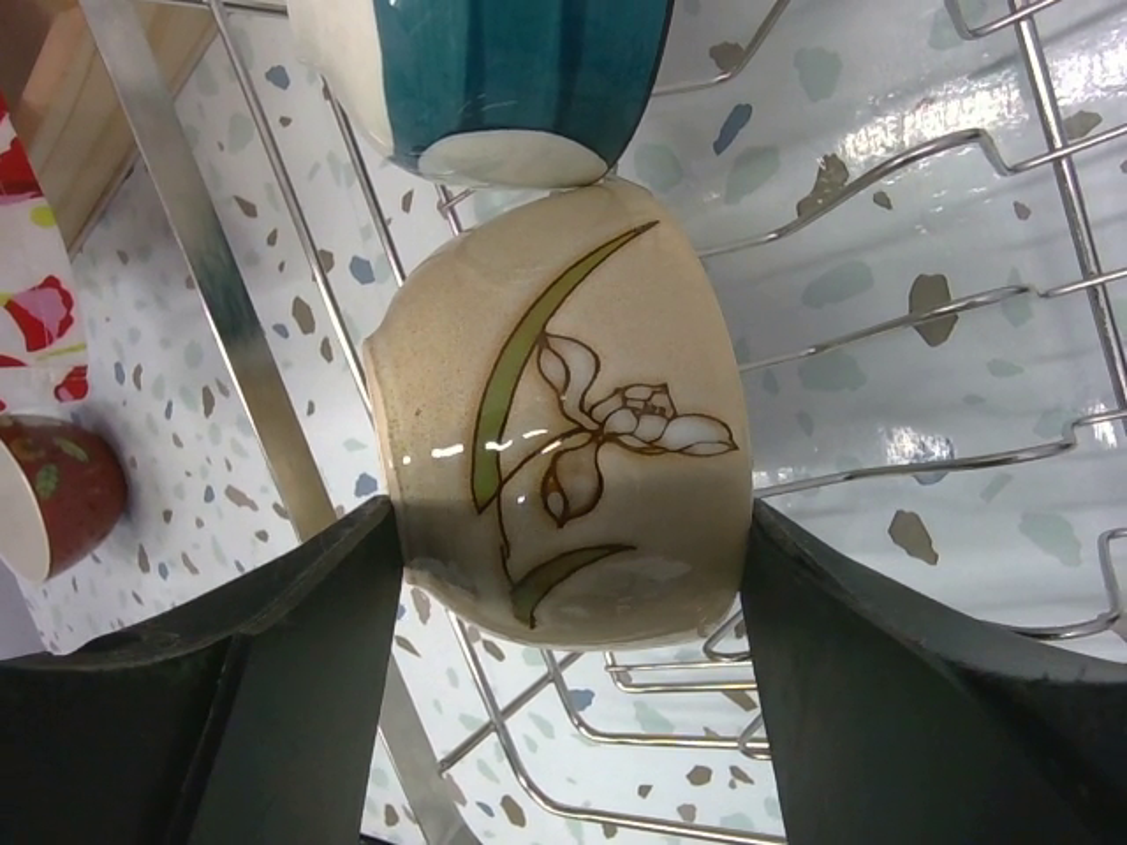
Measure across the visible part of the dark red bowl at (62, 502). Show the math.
True size ~ 9.7 cm
Edges: (64, 421), (64, 571)
Size in the image = 571 - 421 = 150 px
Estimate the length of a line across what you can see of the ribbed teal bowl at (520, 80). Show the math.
True size ~ 6.4 cm
Edges: (335, 95), (650, 95)
Size in the image = 650 - 335 = 315 px
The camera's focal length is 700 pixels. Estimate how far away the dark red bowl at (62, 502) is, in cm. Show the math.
Distance = focal length * true size / size in the image = 700 * 9.7 / 150 = 45.3 cm
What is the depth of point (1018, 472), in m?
0.20
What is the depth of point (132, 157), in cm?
36.8
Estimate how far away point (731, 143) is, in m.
0.21
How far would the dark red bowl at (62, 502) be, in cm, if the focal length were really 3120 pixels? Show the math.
Distance = focal length * true size / size in the image = 3120 * 9.7 / 150 = 201.8 cm
